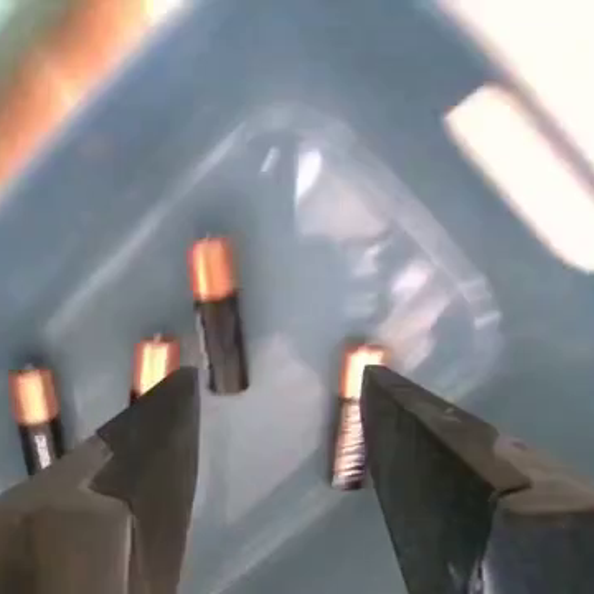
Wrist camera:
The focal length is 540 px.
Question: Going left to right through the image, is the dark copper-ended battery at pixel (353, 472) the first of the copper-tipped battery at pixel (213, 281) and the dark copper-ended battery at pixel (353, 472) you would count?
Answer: No

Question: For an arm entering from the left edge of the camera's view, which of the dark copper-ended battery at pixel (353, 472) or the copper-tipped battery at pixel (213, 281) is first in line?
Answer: The copper-tipped battery

